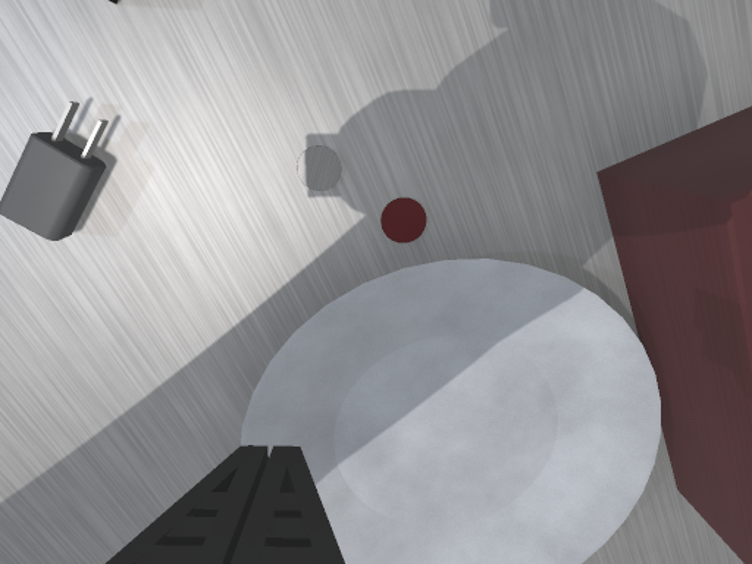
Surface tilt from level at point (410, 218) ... 0 degrees
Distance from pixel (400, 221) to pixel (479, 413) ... 4.7 inches
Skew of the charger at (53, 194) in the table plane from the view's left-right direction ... 56 degrees
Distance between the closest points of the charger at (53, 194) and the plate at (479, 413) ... 4.2 inches
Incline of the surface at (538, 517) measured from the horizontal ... 22 degrees
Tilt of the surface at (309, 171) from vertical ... 90 degrees
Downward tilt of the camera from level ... 70 degrees
